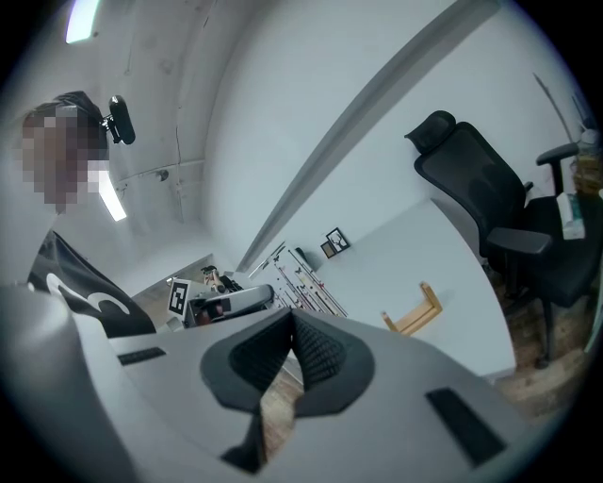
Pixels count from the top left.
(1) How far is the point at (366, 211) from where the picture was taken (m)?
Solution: It's 0.993 m away.
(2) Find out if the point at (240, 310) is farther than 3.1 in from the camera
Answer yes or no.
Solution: Yes.
